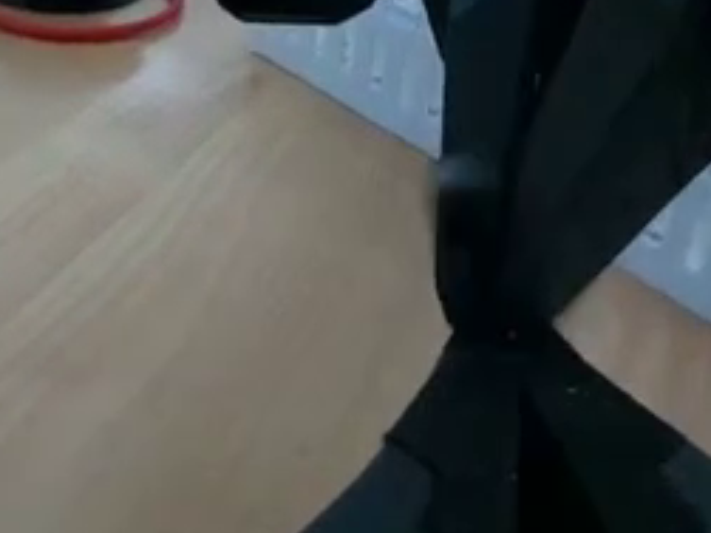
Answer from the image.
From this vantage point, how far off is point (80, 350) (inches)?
8.8 in

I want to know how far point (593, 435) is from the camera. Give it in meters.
0.076 m

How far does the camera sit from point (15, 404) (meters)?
0.208 m

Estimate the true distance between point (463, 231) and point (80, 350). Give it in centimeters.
14.7 cm

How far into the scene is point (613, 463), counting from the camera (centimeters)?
7.1 cm

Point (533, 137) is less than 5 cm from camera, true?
no

